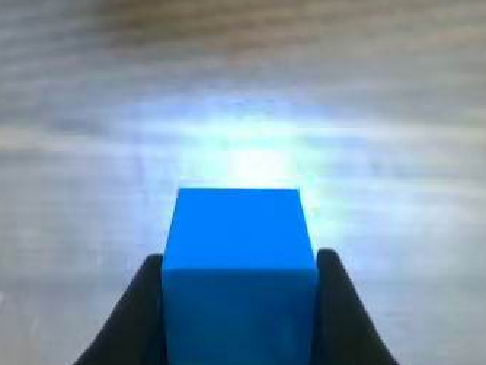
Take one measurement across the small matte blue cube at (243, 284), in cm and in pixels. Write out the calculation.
Real size ≈ 2.6 cm
Edges: (162, 284), (316, 284)
Apparent size = 316 - 162 = 154 px
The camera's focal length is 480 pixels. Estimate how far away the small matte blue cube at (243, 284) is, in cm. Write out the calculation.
Distance from the camera = focal length × real size / apparent size = 480 × 2.6 / 154 = 8.1 cm
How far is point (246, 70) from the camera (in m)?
0.19
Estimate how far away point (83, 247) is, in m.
0.22
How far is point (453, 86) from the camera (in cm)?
19.2
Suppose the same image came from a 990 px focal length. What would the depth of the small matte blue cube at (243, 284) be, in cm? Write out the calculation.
Distance from the camera = focal length × real size / apparent size = 990 × 2.6 / 154 = 16.7 cm
